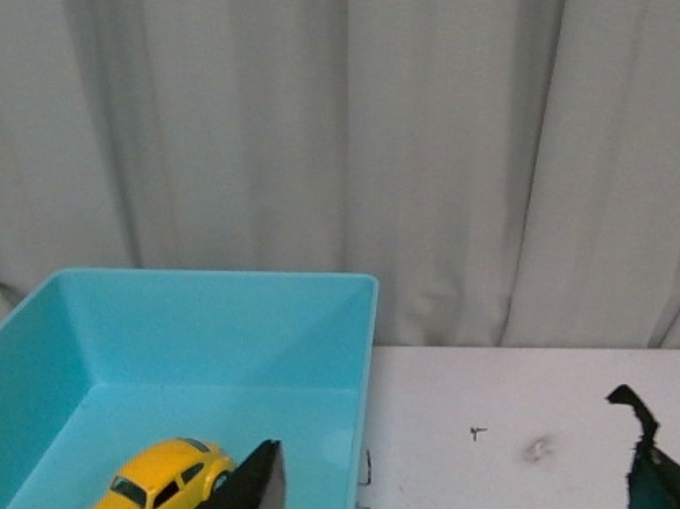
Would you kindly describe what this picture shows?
The picture shows a yellow toy car in a light blue bin on a white surface, with dark gripper fingers at the lower edge and a pale grey curtain behind.

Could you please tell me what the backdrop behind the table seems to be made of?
It seems to be made of fabric, hanging in soft folds like a curtain.

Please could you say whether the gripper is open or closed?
It appears open.

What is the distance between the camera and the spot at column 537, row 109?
Estimated at 0.459 m.

